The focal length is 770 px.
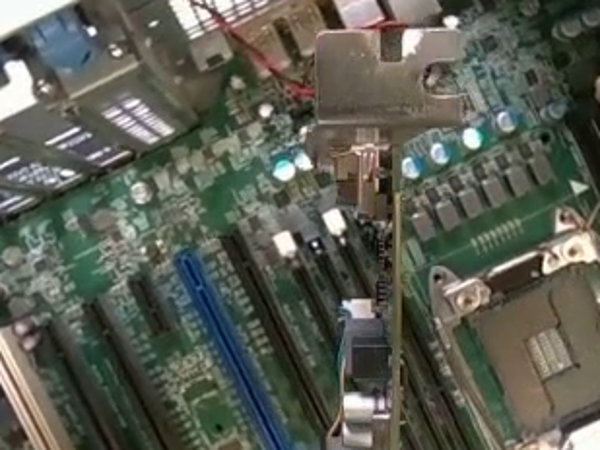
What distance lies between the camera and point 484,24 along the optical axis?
310mm

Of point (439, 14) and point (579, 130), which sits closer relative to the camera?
point (439, 14)

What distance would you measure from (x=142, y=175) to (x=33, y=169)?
0.06 m

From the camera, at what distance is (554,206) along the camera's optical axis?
0.31 m

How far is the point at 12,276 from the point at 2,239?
15mm

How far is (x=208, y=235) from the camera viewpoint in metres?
0.31

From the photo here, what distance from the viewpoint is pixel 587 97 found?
1.002 feet

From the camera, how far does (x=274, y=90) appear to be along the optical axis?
12.12 inches

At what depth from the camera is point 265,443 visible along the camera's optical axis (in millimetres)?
303

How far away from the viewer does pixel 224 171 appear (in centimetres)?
30.8

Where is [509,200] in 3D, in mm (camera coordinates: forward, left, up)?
(307, -84, 9)

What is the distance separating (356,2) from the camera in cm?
28.1

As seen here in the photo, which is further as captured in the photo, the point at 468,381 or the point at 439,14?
the point at 468,381

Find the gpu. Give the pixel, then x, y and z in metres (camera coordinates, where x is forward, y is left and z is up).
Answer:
(373,377), at (0.147, -0.014, -0.030)

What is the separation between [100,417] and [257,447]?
0.06 m

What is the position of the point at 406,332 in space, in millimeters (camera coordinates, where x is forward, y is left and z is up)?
(304, -43, -44)

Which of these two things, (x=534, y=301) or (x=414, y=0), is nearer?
(x=414, y=0)

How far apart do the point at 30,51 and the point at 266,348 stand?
154 mm
